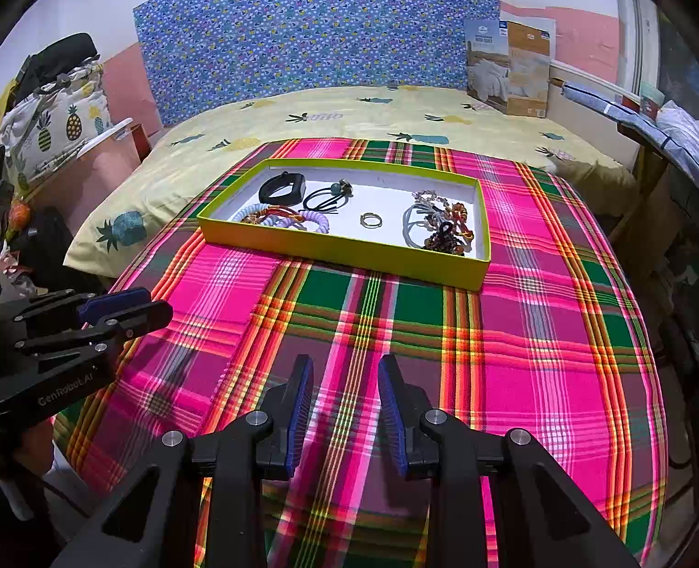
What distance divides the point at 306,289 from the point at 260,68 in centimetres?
143.6

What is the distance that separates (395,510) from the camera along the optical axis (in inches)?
4.48

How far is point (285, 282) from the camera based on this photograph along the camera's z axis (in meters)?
0.23

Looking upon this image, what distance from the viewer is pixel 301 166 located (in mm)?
348

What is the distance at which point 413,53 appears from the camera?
111.1cm

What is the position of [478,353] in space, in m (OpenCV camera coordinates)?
(0.091, 0.049, 0.181)

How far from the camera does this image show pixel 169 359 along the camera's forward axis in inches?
7.25

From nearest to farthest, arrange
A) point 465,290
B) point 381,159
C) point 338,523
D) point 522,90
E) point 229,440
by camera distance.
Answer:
point 229,440
point 338,523
point 465,290
point 381,159
point 522,90

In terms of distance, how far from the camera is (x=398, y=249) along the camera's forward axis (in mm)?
210

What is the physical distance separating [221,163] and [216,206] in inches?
17.40

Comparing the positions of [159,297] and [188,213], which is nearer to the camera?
[159,297]

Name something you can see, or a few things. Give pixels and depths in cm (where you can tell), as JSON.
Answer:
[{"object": "gold ring", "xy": [371, 220]}, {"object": "pink plaid cloth", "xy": [369, 315], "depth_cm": 20.9}, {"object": "yellow pineapple sheet", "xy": [345, 112], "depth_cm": 91.0}, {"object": "shallow yellow-green tray", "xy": [345, 248], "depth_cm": 22.6}, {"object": "black band", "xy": [281, 187]}, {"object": "bedding box", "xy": [508, 66]}]

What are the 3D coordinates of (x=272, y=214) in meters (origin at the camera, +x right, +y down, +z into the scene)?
(-0.082, -0.074, 0.287)

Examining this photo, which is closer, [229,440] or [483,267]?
[229,440]

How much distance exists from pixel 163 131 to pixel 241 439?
1693mm

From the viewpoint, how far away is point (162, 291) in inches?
9.23

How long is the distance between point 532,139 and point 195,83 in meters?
1.56

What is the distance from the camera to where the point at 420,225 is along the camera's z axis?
0.911ft
